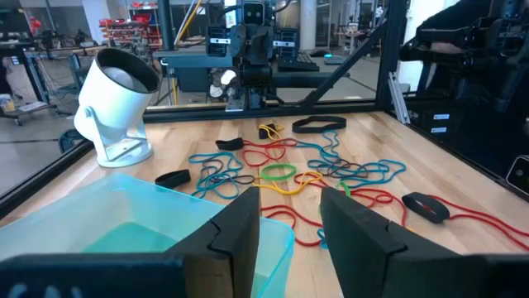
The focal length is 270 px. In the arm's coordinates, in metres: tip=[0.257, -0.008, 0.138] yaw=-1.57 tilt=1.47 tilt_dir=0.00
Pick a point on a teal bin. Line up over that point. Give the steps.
Teal bin: at (124, 215)
Going straight down, the gripper lands: below the picture
Error right in the picture ≈ -0.218 m
Error up in the picture ≈ 0.212 m
Picture right, in the arm's axes = (cos(yaw), sin(yaw)) = (cos(-1.57), sin(-1.57)) = (0.001, -1.000)
Picture up, in the arm's axes = (-sin(yaw), cos(yaw)) = (1.000, 0.001)
Move = error right × picture right + error up × picture up = -0.218 × (0.001, -1.000) + 0.212 × (1.000, 0.001) = (0.212, 0.218) m
Target = tip + move = (0.257, -0.008) + (0.212, 0.218) = (0.469, 0.210) m
Length of the move = √(0.212² + 0.218²) = 0.304 m
Already lined up (within 0.02 m)? 0.304 ≥ 0.02, so no
